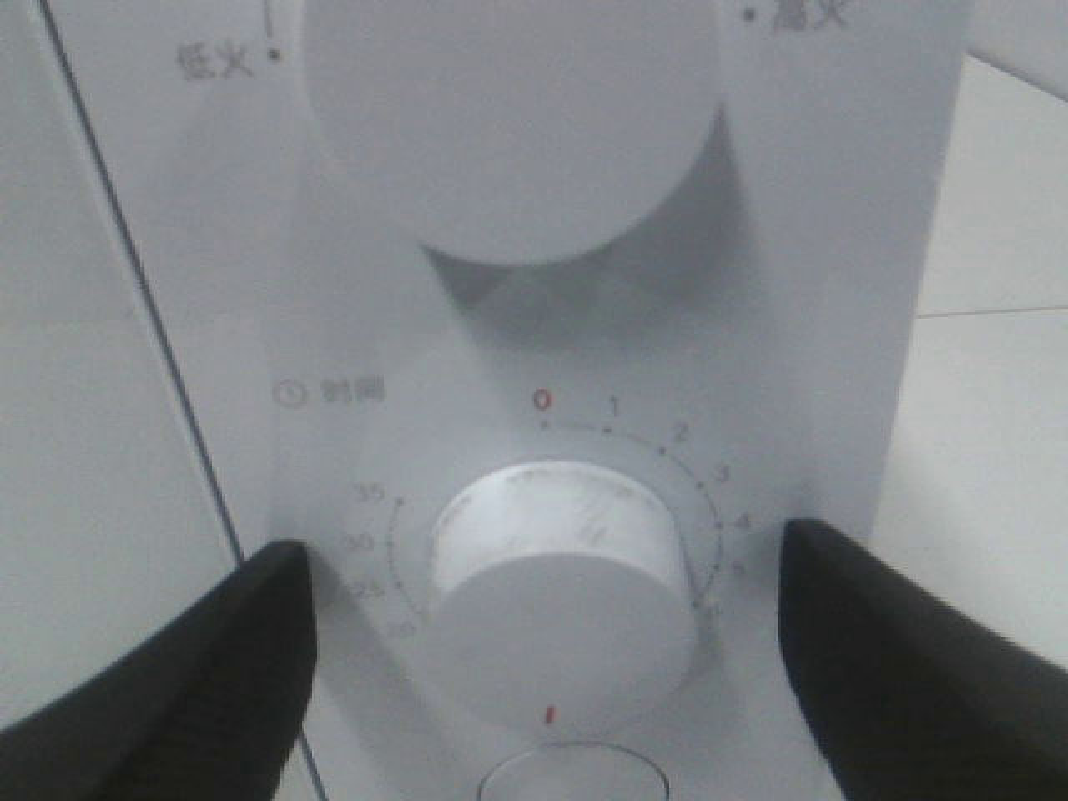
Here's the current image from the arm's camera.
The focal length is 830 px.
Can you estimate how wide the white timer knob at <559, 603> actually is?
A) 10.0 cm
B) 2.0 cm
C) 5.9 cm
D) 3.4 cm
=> D)
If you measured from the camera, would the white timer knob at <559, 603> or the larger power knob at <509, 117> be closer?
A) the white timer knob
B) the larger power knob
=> B)
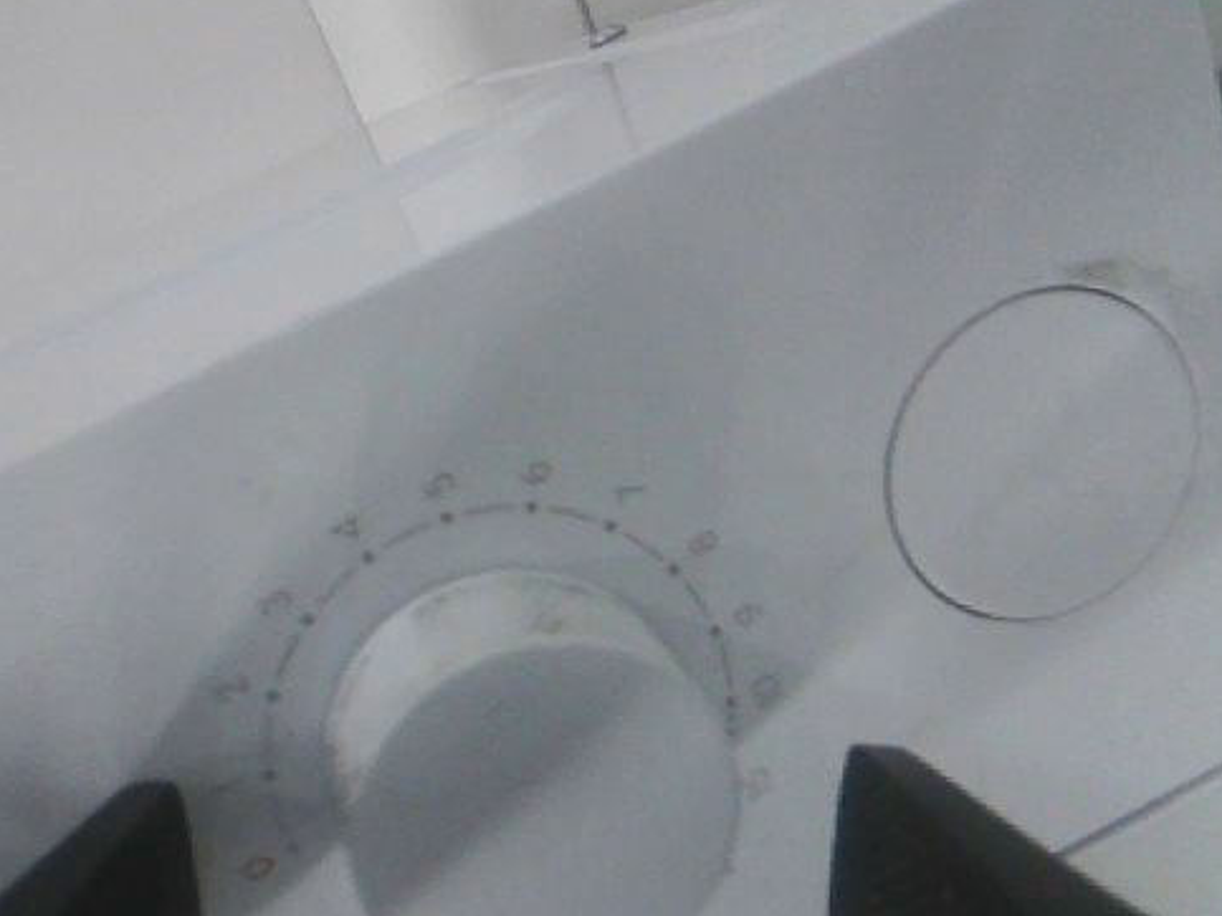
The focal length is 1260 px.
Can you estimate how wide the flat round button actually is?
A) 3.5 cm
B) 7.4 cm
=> A)
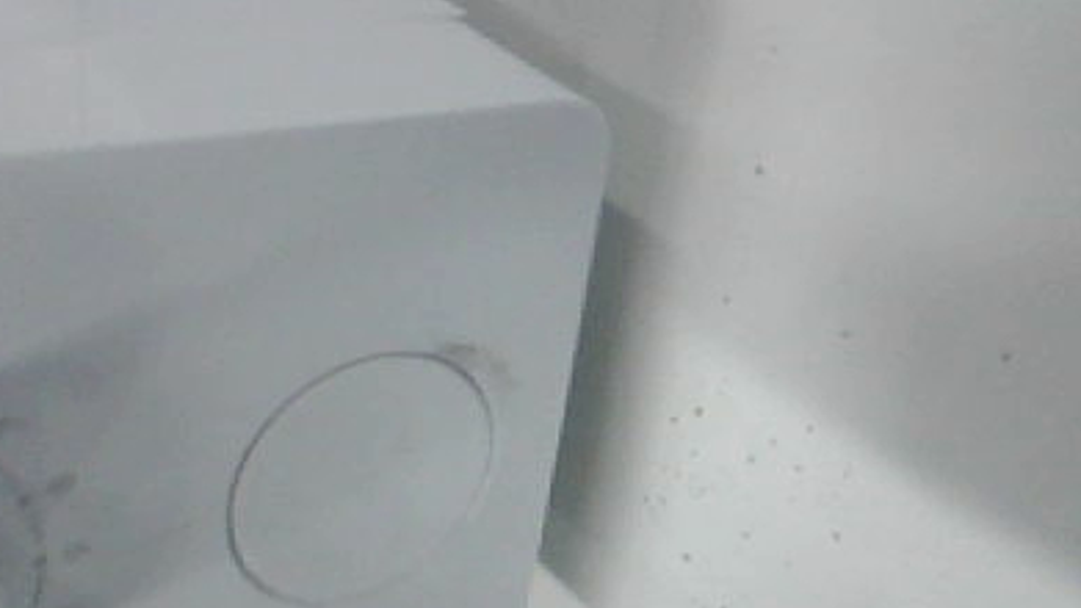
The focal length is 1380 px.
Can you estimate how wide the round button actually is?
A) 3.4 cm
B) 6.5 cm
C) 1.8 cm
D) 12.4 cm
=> A)
